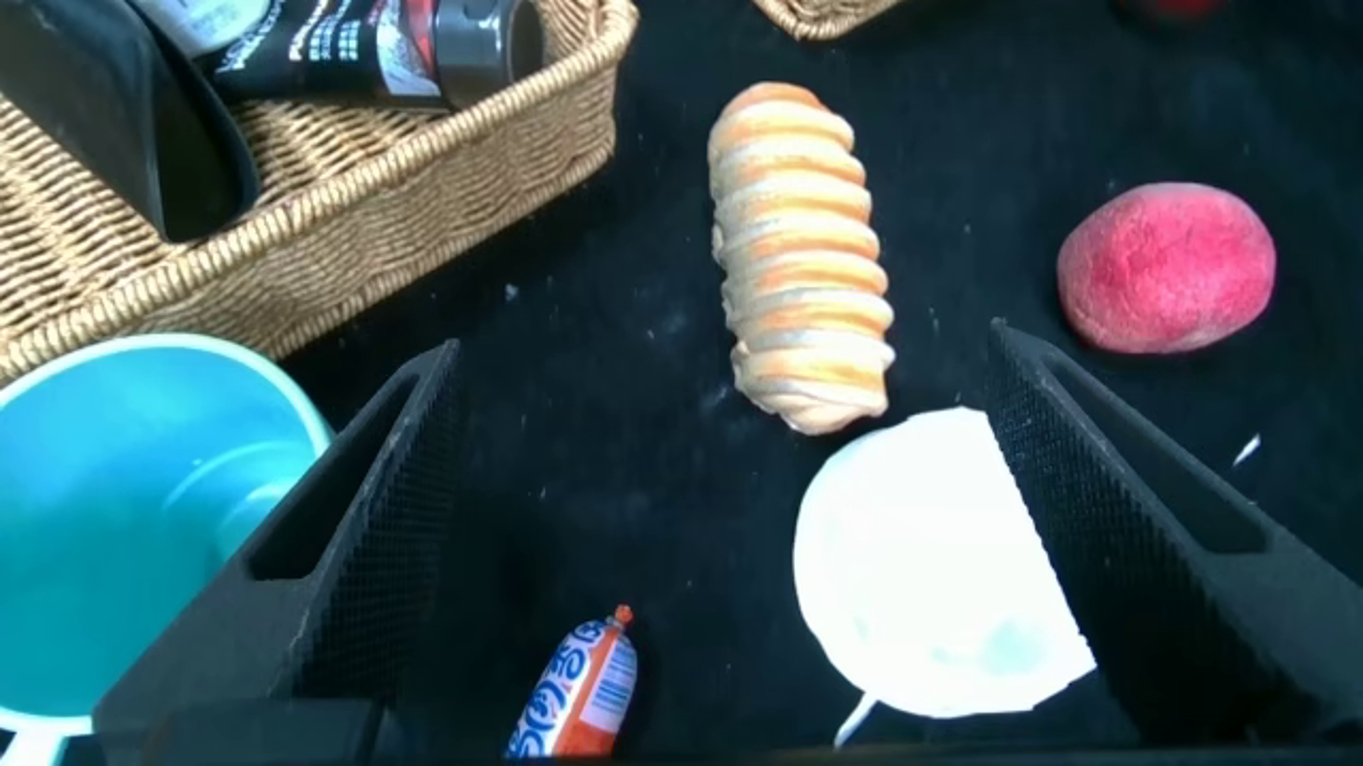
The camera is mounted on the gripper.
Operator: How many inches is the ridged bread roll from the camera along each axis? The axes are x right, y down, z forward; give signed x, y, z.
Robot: (1.8, -1.9, 9.7)
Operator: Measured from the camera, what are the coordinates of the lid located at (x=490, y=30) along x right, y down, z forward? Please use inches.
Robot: (-2.5, -4.9, 9.6)
